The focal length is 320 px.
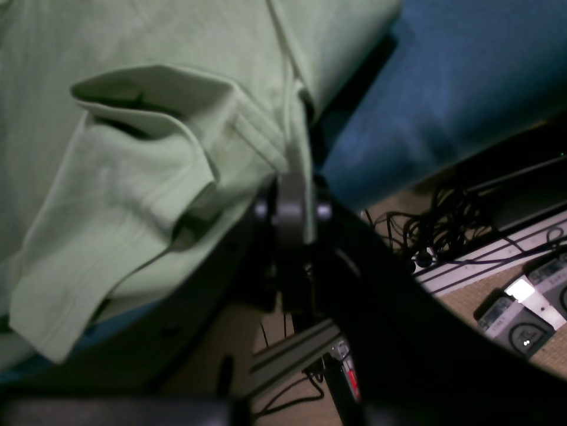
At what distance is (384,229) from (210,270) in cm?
80.7

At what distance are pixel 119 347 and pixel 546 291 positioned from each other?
0.814 m

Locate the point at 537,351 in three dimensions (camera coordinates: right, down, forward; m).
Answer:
(0.532, 0.289, 0.641)

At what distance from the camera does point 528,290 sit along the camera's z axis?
64.5 centimetres

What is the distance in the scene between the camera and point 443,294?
0.724 m

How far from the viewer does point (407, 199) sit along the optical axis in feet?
2.640

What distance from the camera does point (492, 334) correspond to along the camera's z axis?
67.9cm

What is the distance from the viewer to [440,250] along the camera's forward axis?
72.8 cm

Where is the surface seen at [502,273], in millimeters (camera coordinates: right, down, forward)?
(494, 136, 699)

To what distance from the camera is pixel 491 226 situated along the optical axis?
66.9 cm

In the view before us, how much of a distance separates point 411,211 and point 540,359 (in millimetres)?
414

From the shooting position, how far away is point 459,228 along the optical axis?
2.332ft

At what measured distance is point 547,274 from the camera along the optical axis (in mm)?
624

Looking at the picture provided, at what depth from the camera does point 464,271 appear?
2.304 feet

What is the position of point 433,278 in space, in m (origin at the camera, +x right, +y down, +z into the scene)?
(0.352, 0.154, 0.737)
